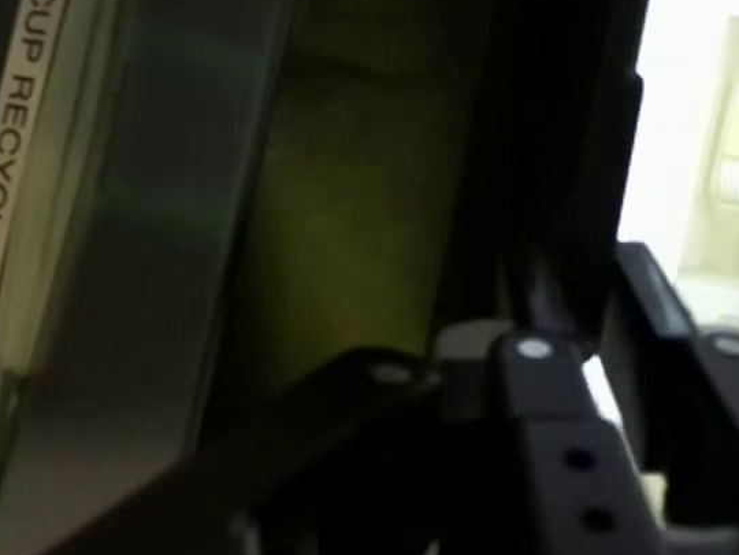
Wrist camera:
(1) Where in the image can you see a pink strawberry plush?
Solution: I don't see the pink strawberry plush anywhere in the frame.
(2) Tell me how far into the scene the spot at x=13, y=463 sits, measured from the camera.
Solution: 20.8 cm.
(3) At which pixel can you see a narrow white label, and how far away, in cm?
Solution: x=13, y=103, 21.7 cm
